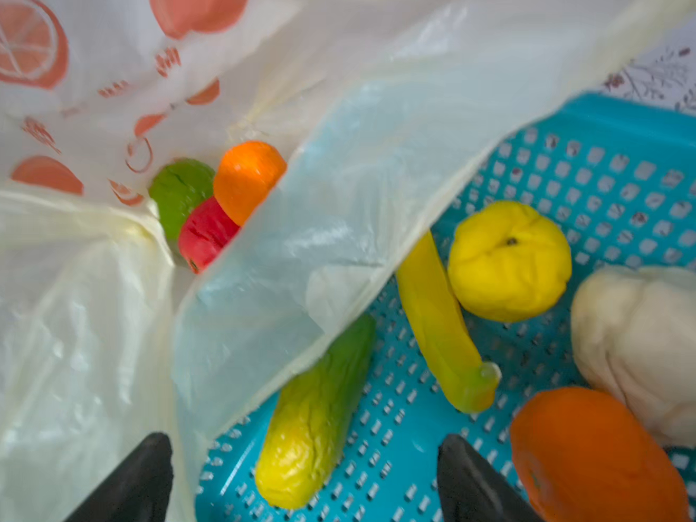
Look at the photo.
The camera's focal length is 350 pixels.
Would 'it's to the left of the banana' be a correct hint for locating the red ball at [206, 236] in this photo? yes
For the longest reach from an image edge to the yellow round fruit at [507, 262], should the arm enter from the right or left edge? left
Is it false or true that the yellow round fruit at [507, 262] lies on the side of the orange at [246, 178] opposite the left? true
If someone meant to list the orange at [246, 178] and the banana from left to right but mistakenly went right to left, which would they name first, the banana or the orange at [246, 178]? the banana
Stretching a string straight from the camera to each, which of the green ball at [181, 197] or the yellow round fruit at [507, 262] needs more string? the green ball
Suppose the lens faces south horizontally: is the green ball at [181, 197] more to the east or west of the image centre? east
